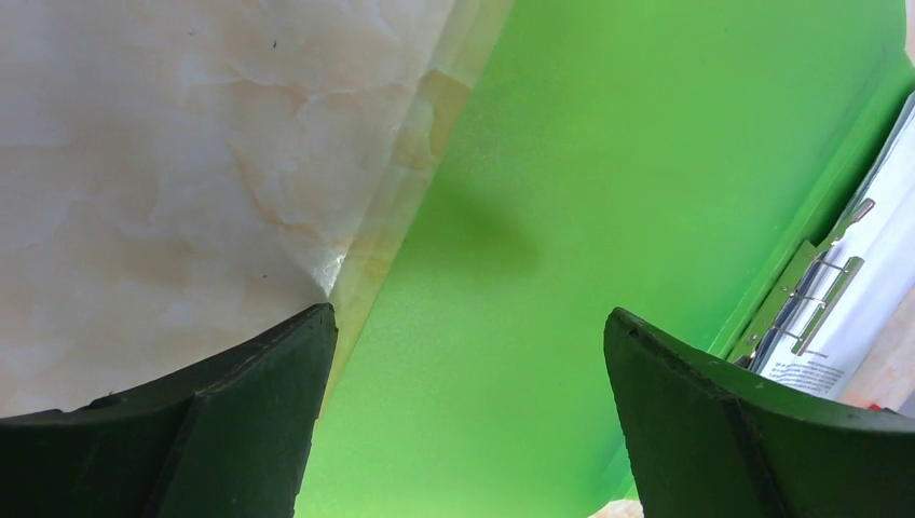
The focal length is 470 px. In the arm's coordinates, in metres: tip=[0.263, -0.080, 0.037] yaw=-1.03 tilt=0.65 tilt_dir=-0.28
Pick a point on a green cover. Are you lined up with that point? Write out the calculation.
Green cover: at (674, 124)
Going straight down, the gripper lands at: (432, 286)
Gap right in the picture ≈ 0.110 m
Gap up in the picture ≈ 0.049 m
Picture right, in the arm's axes = (cos(yaw), sin(yaw)) = (cos(-1.03), sin(-1.03)) = (0.515, -0.857)
Picture up, in the arm's axes = (-sin(yaw), cos(yaw)) = (0.857, 0.515)
Move = gap right · picture right + gap up · picture up = 0.110 · (0.515, -0.857) + 0.049 · (0.857, 0.515) = (0.099, -0.069) m
Target = tip + move = (0.263, -0.080) + (0.099, -0.069) = (0.362, -0.149) m
Distance to move = √(0.099² + (-0.069)²) = 0.121 m
Lined up (within 0.02 m)? 0.121 ≥ 0.02, so no
